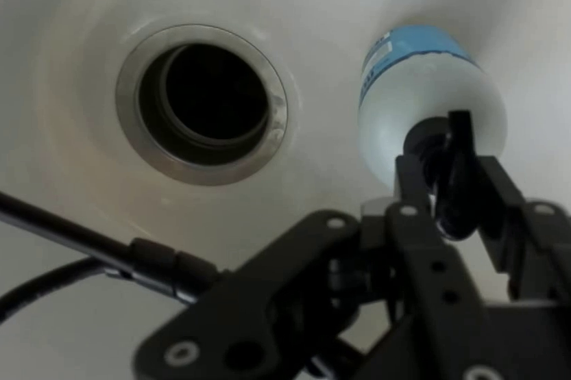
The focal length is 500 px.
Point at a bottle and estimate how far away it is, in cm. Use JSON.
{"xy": [428, 85], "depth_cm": 20.7}
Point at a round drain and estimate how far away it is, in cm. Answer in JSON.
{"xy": [202, 105], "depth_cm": 35.1}
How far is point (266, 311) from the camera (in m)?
0.091
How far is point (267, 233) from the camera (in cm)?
37.4
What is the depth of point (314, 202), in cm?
36.6
